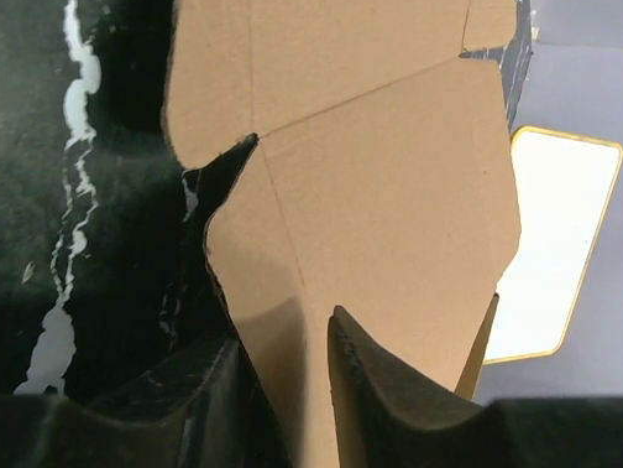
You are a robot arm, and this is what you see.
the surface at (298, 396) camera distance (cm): 15.6
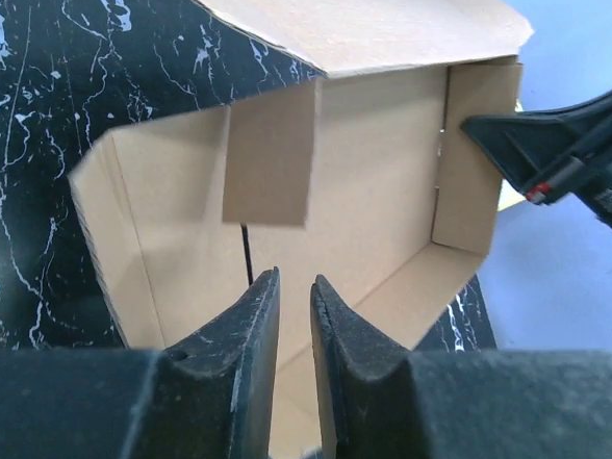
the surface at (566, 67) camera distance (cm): 63.9
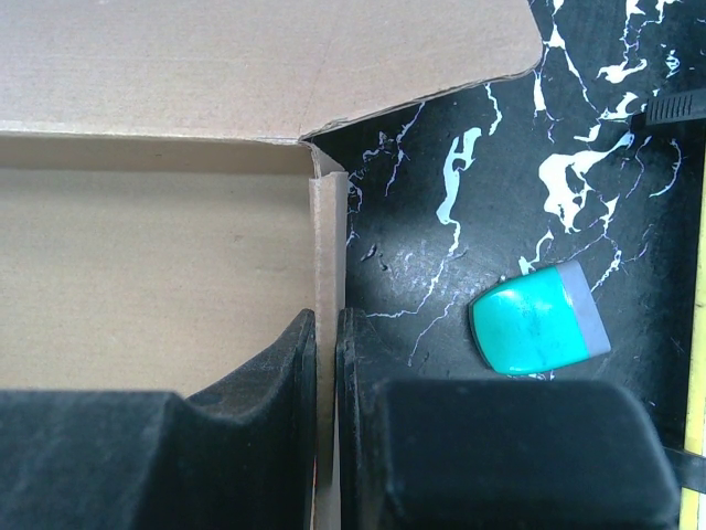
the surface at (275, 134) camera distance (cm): 13.0
